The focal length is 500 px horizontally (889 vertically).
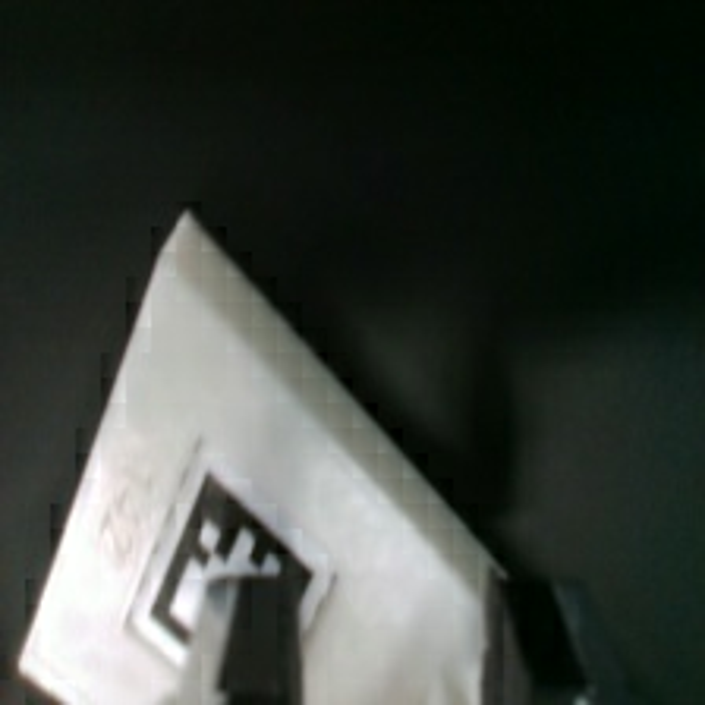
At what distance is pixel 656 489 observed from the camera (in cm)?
9.8

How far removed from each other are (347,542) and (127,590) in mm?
39

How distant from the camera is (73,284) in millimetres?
84

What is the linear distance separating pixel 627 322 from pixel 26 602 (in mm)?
118

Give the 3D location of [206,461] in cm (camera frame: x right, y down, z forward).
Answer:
(-2.5, 1.1, 8.3)

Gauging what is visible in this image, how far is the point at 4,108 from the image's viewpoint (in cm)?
7.6

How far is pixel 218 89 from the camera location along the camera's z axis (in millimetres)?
78

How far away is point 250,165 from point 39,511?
5.6cm

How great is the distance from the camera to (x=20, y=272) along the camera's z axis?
0.269 ft

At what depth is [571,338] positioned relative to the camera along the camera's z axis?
9.0cm

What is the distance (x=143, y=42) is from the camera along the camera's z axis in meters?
0.076

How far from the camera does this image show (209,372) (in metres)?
0.080

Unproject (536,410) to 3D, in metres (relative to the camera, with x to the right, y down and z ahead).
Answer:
(0.033, 0.007, 0.093)

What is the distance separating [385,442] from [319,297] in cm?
1.9

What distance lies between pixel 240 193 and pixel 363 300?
2.3 cm

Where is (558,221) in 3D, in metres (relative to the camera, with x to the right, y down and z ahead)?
(0.034, -0.012, 0.084)

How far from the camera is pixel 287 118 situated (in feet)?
0.259
